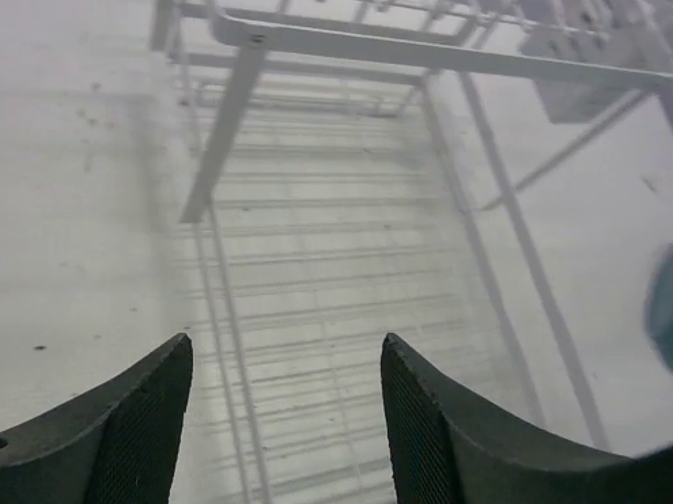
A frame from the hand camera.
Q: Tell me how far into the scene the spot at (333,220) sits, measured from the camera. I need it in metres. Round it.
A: approximately 0.51 m
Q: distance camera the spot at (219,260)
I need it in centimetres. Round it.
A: approximately 44 cm
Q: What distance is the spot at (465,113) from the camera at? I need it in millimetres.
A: approximately 649 mm
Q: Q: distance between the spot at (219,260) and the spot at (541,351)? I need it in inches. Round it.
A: approximately 13 in
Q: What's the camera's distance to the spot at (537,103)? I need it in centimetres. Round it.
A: approximately 72 cm
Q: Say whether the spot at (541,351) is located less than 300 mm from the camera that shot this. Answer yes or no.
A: no
